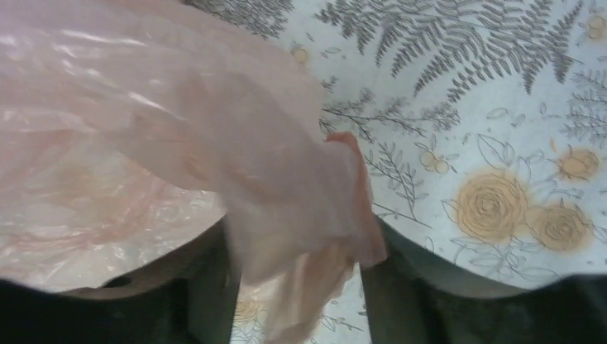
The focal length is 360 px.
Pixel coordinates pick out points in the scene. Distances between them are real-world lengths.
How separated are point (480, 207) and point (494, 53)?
9.5cm

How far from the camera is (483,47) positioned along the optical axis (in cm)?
21.9

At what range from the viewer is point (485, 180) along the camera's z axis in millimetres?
218

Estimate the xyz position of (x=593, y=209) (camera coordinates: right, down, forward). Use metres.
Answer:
(0.171, 0.022, 0.210)

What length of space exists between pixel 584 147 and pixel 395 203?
4.52 inches

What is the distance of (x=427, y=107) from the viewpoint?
8.80 inches

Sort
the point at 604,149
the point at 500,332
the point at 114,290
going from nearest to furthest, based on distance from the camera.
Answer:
the point at 500,332 < the point at 114,290 < the point at 604,149

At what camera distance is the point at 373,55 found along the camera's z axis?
0.228m

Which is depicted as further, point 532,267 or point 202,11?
point 202,11

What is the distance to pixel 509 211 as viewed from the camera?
21.6 cm

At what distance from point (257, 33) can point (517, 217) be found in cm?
20.2

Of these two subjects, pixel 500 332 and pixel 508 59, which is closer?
pixel 500 332

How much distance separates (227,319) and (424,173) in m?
0.157

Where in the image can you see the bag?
[296,218]

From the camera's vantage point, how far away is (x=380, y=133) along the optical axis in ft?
0.747

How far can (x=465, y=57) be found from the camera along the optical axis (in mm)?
220

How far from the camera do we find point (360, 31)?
0.230m

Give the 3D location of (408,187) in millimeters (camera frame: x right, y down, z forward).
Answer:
(66, 10, 225)
